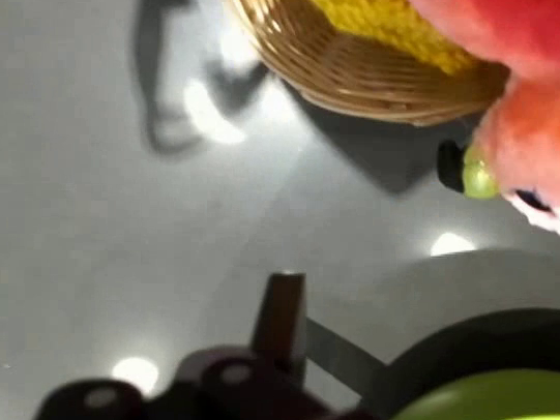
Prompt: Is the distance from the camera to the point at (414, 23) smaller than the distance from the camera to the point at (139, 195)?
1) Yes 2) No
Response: 1

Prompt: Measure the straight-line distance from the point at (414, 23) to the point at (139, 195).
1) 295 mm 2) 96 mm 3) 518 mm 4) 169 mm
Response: 4

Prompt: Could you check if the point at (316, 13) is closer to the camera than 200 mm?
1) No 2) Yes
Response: 1

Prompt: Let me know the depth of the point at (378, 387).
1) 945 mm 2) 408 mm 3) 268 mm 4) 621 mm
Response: 2

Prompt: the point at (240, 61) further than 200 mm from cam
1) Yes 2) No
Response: 1

